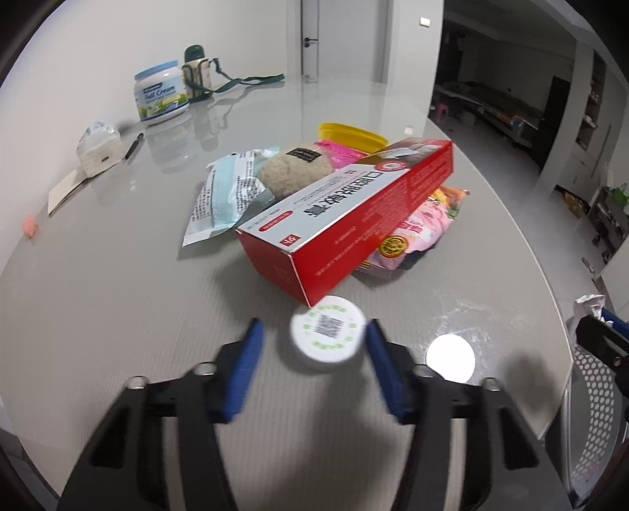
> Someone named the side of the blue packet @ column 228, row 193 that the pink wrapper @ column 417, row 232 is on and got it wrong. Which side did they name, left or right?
left
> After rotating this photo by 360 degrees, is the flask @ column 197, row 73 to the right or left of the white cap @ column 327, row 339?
left
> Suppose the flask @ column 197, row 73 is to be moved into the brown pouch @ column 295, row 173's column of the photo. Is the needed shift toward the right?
yes
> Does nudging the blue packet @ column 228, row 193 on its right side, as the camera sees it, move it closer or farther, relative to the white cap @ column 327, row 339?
farther
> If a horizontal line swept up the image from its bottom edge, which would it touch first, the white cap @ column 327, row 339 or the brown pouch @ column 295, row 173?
the white cap
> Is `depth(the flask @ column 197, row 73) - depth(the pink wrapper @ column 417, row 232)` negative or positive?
positive
